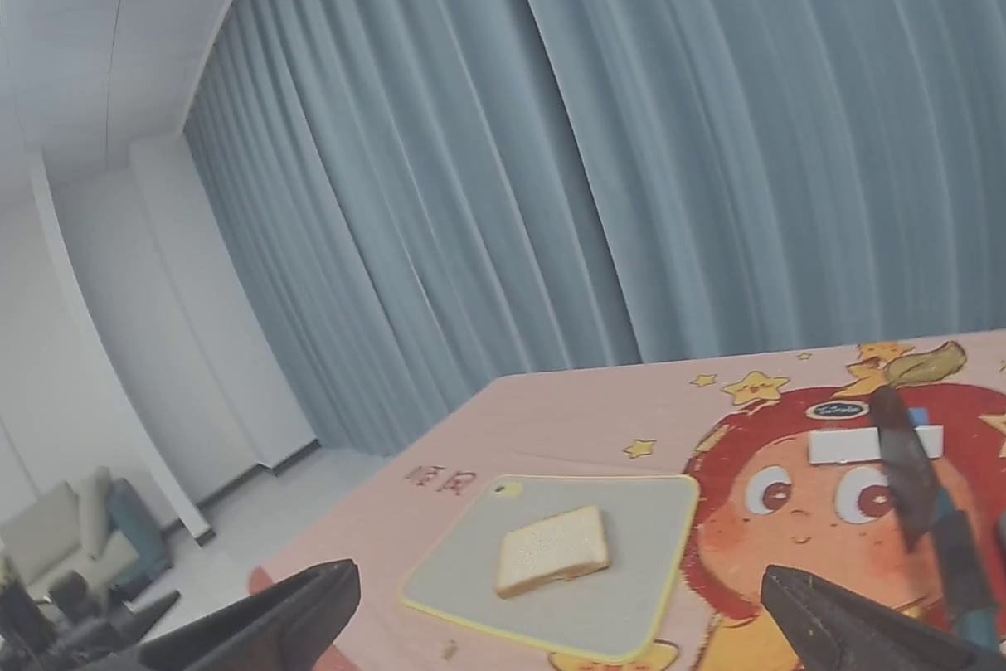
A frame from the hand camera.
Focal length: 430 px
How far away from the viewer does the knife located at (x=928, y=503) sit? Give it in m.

Maybe 0.211 metres.

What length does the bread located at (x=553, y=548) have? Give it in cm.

Maybe 9.9 centimetres.

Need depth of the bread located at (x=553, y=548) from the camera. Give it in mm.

Maybe 355 millimetres.

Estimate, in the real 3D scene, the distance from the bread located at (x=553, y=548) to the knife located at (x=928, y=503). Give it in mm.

I'd say 286 millimetres.

